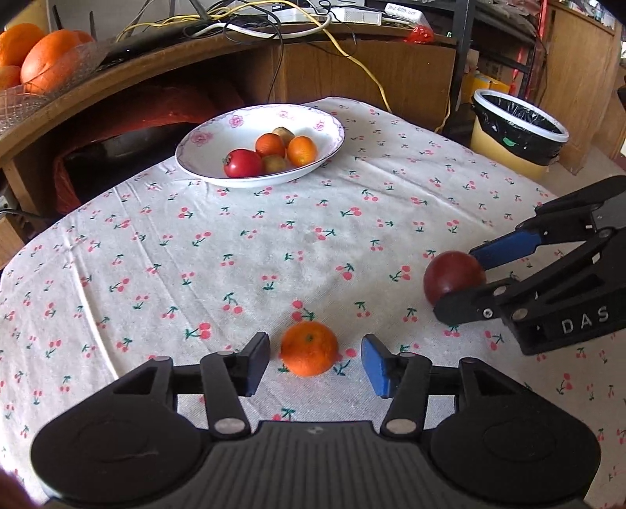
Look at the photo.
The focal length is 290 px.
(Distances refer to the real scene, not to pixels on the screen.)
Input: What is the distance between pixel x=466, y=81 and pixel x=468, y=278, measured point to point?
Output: 960 mm.
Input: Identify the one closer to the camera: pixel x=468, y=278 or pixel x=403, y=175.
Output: Pixel x=468, y=278.
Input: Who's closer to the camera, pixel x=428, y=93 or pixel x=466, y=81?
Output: Pixel x=428, y=93.
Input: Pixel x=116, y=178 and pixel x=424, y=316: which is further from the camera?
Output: Pixel x=116, y=178.
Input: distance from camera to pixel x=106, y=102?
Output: 328 mm.
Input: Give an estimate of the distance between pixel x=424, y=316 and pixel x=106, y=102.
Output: 543 mm.
